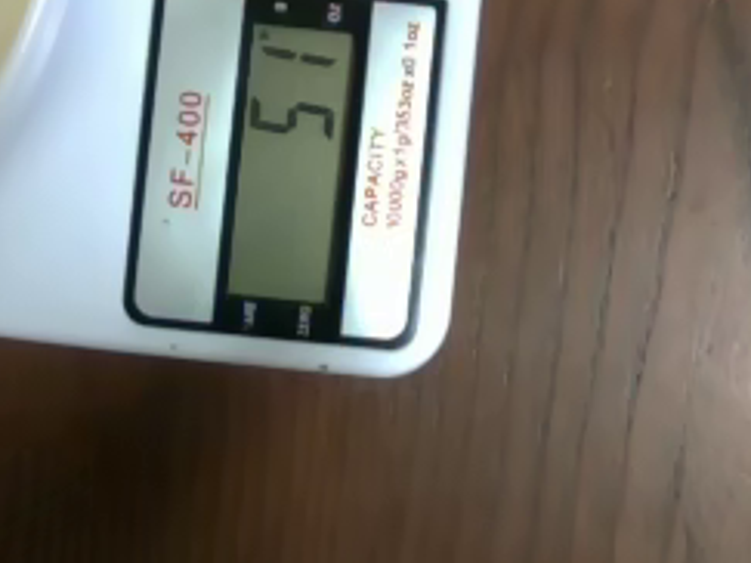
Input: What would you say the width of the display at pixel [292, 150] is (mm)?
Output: 20
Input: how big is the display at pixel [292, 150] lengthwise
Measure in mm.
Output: 54
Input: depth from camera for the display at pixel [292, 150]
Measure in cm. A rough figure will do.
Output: 20
